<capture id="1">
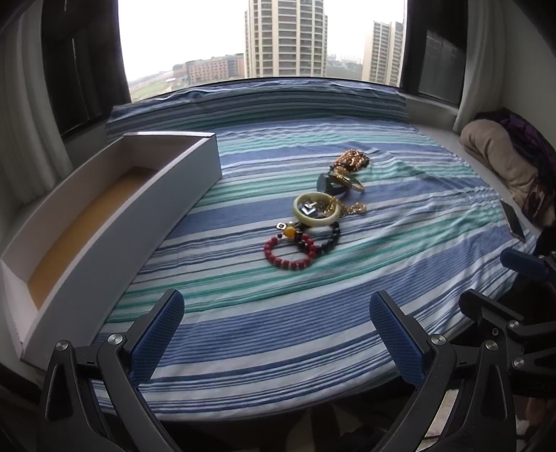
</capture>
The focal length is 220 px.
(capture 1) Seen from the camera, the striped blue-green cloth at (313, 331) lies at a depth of 23.3 cm.
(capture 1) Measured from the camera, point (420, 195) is 41.5 cm away.
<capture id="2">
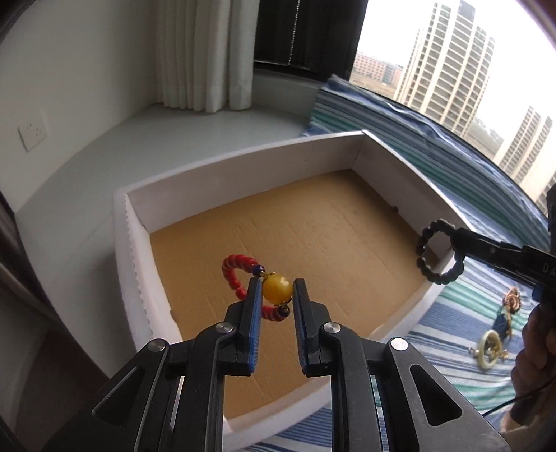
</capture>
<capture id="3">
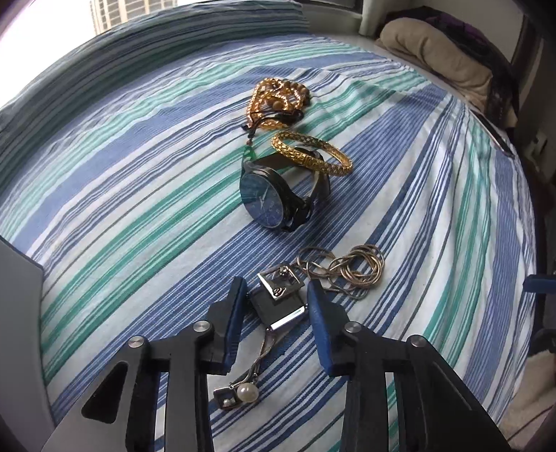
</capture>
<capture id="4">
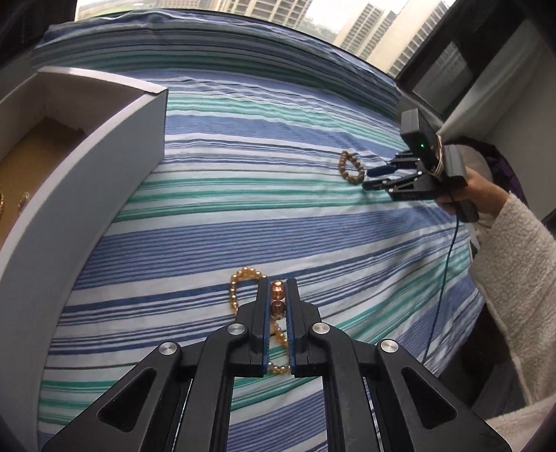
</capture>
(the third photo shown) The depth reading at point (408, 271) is 13.3 cm.
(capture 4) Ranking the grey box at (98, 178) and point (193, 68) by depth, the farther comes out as point (193, 68).
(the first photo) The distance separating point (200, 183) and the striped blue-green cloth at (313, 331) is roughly 31.4 cm.
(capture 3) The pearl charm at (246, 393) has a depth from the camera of 9.0 cm.
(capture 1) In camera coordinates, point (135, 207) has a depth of 25.3 cm.
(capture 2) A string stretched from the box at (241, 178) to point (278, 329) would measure 23.0 cm.
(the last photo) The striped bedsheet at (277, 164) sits 31.7 cm from the camera.
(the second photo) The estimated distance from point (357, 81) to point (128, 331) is 89.2 cm.
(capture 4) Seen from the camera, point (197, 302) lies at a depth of 18.4 cm.
